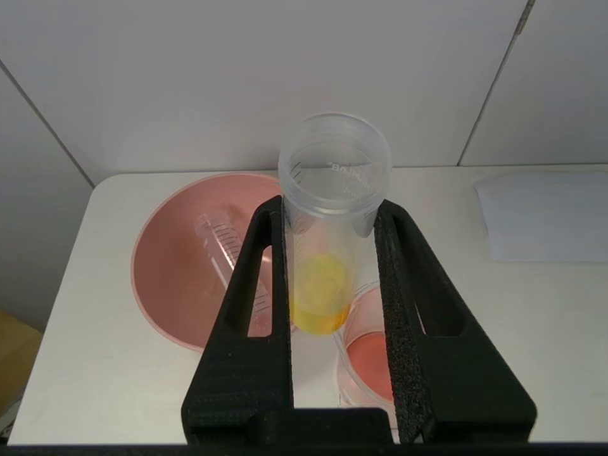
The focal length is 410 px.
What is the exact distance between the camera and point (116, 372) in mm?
334

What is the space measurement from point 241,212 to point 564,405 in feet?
0.98

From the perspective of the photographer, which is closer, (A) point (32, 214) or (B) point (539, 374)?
(B) point (539, 374)

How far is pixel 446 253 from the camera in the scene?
381mm

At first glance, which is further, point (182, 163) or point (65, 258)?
point (65, 258)

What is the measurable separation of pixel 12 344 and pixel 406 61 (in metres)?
1.37

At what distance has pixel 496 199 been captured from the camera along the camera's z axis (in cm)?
40.1

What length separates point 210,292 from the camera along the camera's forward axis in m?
0.36

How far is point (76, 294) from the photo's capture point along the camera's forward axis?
371 mm

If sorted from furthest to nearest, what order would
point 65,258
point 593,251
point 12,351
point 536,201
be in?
point 12,351 → point 65,258 → point 536,201 → point 593,251

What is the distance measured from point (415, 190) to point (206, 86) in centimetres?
22.7

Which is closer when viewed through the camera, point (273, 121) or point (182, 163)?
point (273, 121)

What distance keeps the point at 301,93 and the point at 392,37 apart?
86 millimetres

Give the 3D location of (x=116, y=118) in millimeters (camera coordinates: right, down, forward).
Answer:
(-173, -101, 370)

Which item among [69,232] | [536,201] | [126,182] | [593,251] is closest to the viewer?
[593,251]

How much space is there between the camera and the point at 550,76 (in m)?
0.34

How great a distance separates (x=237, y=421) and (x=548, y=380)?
33.6cm

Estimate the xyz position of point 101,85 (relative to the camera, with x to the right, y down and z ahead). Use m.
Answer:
(-0.171, -0.120, 0.337)

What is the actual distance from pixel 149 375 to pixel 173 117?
0.738 ft

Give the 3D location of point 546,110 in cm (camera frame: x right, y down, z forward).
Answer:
(21.9, -10.6, 36.9)

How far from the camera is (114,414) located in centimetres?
31.7

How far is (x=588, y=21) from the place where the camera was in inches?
11.65

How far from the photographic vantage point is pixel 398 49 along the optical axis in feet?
1.03
